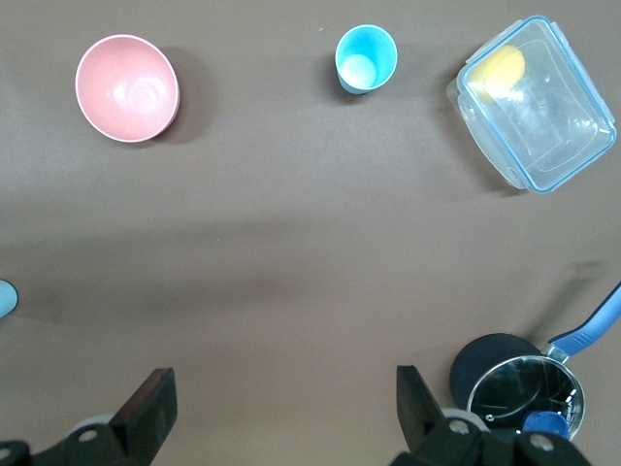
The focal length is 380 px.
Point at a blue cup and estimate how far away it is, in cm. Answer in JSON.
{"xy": [365, 57], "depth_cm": 52.3}
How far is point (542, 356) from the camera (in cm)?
51.7
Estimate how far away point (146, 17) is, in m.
0.517
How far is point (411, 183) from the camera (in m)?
0.559
